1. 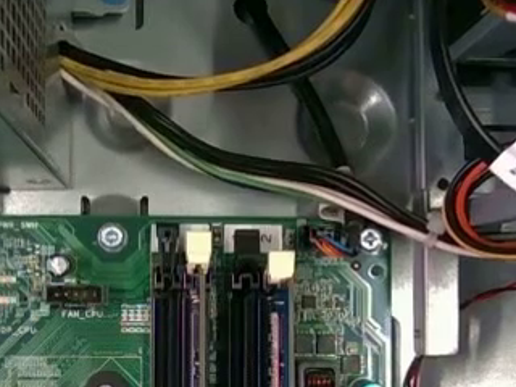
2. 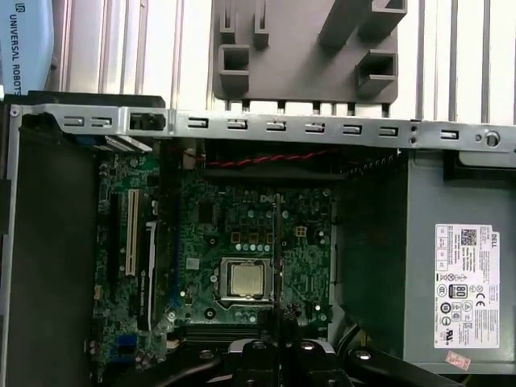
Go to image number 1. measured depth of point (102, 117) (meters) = 0.192
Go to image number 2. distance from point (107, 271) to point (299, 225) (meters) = 0.201
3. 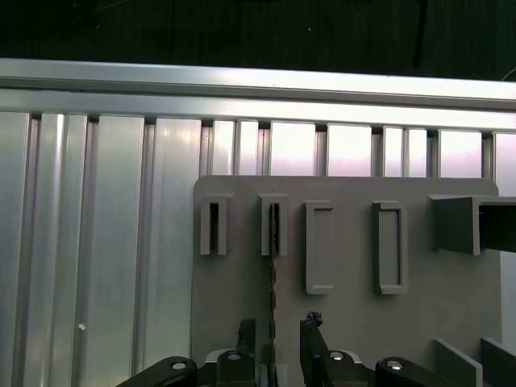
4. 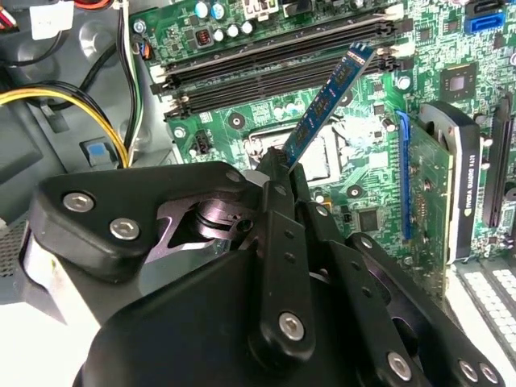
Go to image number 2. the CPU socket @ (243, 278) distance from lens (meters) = 0.329
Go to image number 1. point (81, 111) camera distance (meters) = 0.192
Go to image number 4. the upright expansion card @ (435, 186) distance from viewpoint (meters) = 0.179
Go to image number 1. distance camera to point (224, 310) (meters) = 0.171
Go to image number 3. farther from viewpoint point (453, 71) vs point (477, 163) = point (453, 71)
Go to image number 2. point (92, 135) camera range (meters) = 0.186
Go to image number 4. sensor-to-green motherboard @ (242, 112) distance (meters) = 0.227
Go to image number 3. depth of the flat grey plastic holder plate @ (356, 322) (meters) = 0.211
